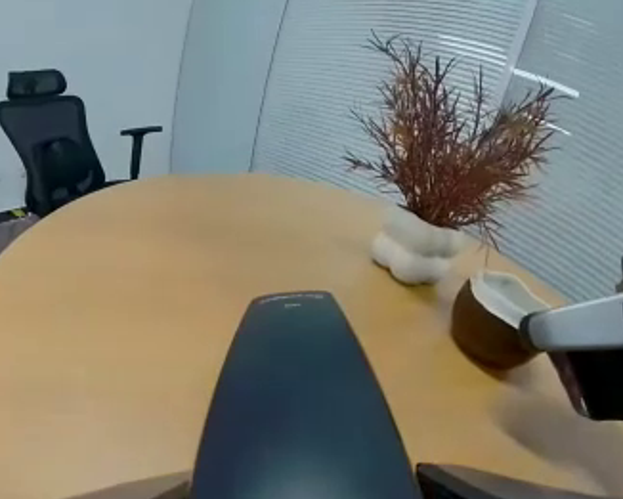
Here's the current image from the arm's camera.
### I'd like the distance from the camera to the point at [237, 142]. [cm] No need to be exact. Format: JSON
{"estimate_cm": 171}

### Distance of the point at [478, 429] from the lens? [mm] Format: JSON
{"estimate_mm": 162}

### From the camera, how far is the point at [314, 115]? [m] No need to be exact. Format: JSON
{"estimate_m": 1.32}

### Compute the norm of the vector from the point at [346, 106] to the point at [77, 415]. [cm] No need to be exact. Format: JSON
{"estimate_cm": 131}

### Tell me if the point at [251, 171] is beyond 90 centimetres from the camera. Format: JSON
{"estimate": true}

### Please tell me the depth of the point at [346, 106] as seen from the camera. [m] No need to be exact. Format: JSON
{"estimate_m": 1.20}

